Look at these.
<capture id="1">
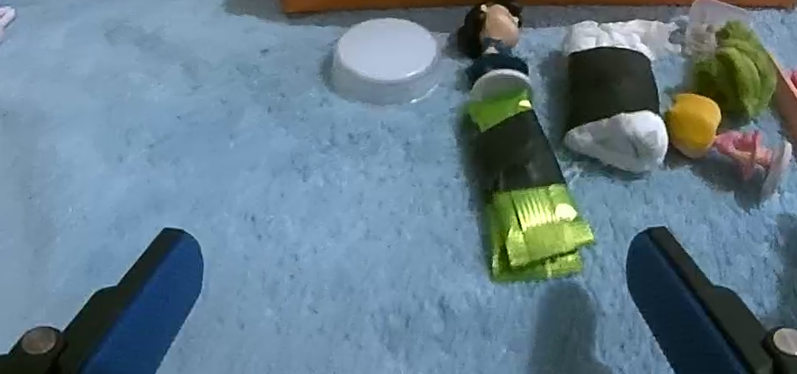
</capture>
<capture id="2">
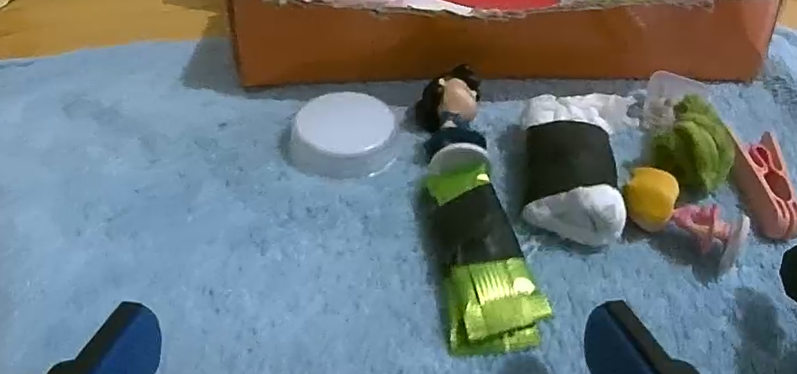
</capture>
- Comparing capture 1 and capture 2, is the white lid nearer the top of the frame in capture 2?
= no
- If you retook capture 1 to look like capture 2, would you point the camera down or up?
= up
